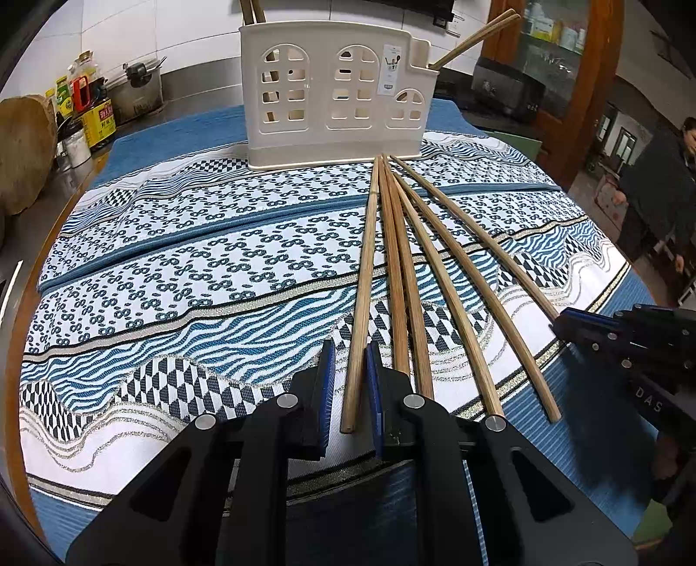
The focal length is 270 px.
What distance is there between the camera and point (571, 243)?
21.7 centimetres

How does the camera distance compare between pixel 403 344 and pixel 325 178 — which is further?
pixel 325 178

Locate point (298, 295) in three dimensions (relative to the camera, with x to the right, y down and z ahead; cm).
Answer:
(-2.9, 0.7, 14.7)

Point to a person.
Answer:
(665, 191)

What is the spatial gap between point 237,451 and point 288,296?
94 millimetres

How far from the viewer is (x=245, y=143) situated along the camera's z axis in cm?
27.4

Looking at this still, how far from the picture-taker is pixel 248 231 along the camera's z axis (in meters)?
0.179

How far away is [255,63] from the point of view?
152mm

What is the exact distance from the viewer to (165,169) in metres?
0.232

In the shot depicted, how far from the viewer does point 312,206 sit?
196 mm

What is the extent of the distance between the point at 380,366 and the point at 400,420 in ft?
0.092

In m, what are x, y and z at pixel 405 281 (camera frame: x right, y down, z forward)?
(0.032, 0.000, 0.156)

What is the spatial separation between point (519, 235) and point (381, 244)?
14.1 centimetres

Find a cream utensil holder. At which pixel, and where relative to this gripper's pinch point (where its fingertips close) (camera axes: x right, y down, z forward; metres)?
[332, 91], offset (-0.016, -0.199, 0.059)

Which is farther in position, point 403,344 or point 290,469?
point 403,344

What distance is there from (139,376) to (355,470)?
119 millimetres

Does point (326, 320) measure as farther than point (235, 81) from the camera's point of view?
No

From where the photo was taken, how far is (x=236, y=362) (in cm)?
11.9

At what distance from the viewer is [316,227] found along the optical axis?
0.187 m
